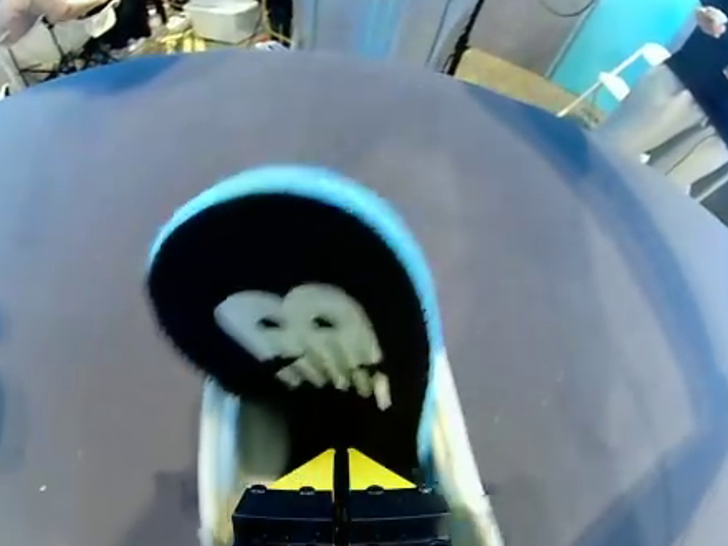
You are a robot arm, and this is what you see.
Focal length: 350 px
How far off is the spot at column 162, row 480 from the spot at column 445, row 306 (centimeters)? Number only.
18.8

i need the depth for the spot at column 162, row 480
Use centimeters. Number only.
13.7

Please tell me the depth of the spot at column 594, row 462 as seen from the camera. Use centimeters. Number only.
17.5

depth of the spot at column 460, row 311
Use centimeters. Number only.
20.2

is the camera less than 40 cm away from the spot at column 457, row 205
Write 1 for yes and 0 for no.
1

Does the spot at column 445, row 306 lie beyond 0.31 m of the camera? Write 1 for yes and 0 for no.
0

